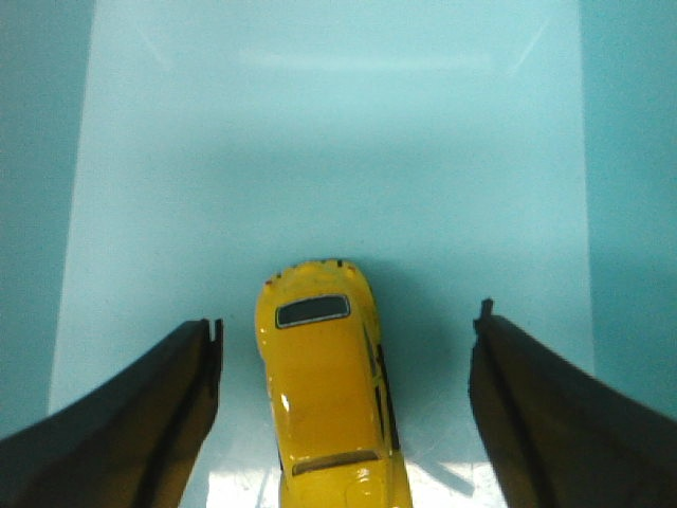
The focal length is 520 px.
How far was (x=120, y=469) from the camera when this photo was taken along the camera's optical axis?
73mm

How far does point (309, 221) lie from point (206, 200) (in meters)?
0.046

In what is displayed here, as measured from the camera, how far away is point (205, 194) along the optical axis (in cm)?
22.6

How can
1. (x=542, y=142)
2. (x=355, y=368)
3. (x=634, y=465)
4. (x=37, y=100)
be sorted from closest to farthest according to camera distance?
(x=634, y=465) < (x=355, y=368) < (x=37, y=100) < (x=542, y=142)

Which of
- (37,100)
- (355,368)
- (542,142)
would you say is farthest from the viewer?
(542,142)

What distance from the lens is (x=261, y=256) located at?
221 millimetres

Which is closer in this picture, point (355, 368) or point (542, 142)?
point (355, 368)

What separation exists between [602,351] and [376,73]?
0.149 meters

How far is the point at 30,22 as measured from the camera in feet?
0.641

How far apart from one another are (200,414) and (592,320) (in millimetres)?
169

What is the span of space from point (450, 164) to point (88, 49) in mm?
169

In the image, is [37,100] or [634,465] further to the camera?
[37,100]

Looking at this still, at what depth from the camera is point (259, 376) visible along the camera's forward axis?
0.212 meters

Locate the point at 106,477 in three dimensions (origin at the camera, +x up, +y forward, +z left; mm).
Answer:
(-33, 70, 31)

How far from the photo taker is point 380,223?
22.2 centimetres

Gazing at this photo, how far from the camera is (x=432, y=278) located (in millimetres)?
217

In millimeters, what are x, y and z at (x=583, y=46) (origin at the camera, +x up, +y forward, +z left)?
(82, 231, -108)

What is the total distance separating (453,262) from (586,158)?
73mm

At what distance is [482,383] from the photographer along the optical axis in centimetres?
10.8

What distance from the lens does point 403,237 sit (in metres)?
0.221

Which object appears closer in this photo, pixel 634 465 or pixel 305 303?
pixel 634 465

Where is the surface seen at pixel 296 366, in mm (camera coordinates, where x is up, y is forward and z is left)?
(-47, 178, 15)

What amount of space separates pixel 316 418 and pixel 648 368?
0.113 metres
